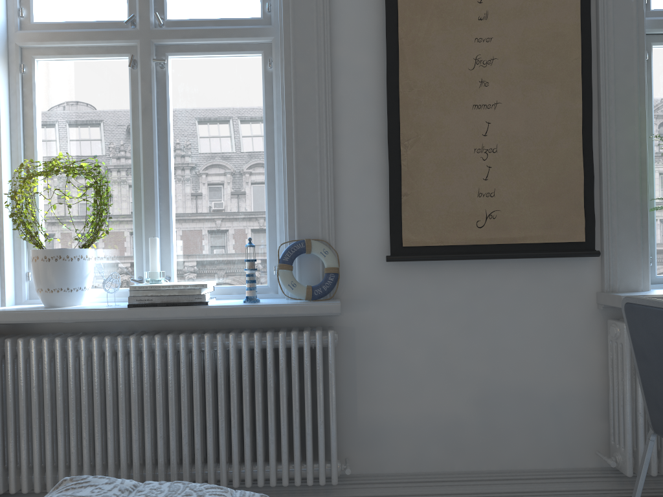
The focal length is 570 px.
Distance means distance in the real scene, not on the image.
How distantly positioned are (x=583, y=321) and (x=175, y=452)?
61.7 inches

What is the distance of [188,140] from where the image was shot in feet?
7.43

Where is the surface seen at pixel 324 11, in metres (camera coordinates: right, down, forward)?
(-0.03, -0.91, 2.12)

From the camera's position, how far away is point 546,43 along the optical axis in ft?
6.92

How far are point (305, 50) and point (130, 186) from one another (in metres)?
0.86

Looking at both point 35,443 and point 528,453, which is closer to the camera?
point 35,443

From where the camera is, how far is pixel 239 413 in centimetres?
205

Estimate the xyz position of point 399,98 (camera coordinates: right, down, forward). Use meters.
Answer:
(0.25, -0.59, 2.11)

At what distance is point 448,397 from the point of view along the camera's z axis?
2.16 meters

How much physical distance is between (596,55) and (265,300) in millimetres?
1542

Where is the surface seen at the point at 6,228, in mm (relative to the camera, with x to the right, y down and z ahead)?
(-1223, -116, 2159)

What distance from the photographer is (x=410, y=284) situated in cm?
215

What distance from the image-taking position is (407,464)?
7.08 ft

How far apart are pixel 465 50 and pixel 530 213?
0.64 m

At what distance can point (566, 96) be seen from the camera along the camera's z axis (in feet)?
6.92

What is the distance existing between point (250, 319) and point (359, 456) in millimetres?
659

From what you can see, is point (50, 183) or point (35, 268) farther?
point (50, 183)

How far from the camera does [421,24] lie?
2100 mm

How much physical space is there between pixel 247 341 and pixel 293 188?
584 mm

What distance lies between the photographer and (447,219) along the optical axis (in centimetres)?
213
